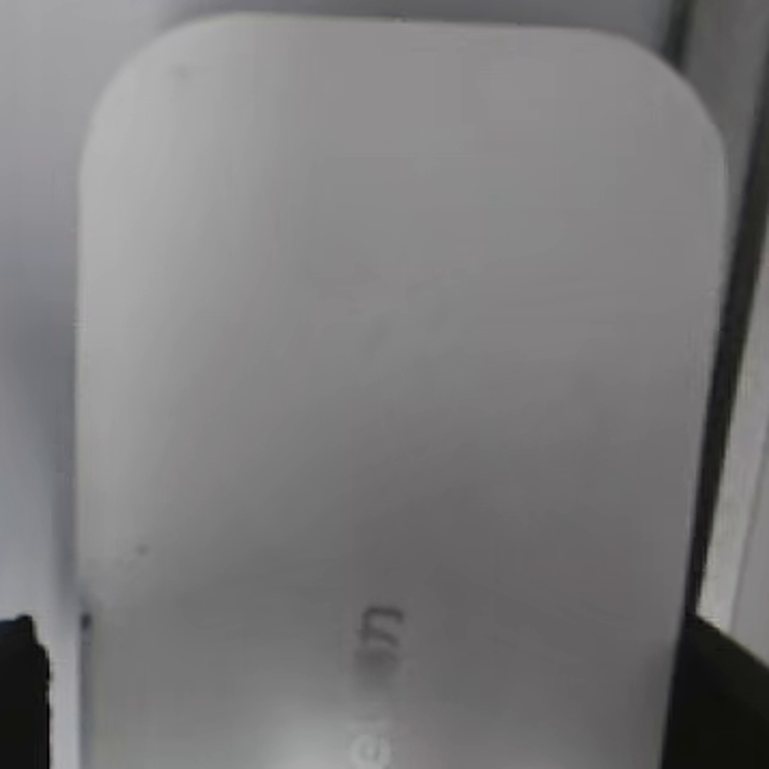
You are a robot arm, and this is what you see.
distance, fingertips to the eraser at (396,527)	0.024 meters
